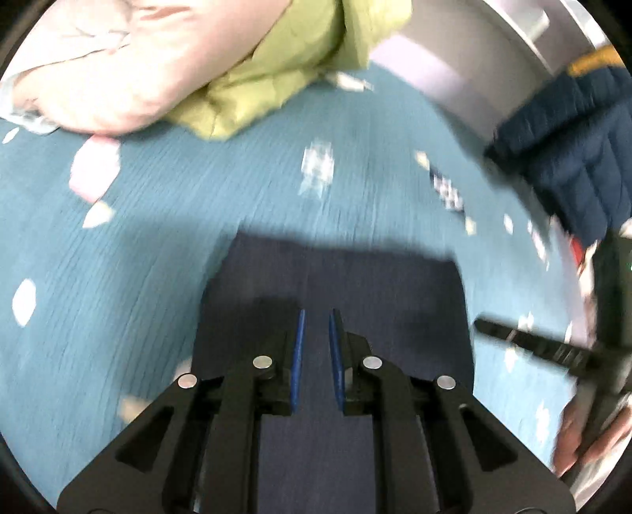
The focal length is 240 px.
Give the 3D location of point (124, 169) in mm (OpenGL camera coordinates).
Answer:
(-203, 93, -187)

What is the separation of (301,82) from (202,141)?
0.193 meters

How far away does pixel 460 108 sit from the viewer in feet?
1.913

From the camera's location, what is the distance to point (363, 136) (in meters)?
0.344

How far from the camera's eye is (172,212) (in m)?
0.193

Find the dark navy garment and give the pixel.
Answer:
(375, 285)

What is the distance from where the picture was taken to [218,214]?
209 mm

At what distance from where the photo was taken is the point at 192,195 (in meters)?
0.206

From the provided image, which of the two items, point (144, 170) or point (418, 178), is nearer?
point (144, 170)

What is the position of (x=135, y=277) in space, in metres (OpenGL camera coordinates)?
(-0.147, -0.017, -0.159)

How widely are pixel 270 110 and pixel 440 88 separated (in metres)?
0.615

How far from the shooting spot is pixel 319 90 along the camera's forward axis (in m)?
0.367

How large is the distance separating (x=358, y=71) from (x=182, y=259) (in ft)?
1.975

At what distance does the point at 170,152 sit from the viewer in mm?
215

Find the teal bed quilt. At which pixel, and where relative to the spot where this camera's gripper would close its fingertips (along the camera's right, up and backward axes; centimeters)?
[158,237], offset (-13.5, 5.1, -4.9)

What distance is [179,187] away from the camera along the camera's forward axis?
204 millimetres

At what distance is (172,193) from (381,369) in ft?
0.739

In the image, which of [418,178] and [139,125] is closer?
[139,125]

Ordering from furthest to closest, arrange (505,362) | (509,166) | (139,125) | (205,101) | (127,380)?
(509,166) > (505,362) > (205,101) > (139,125) > (127,380)
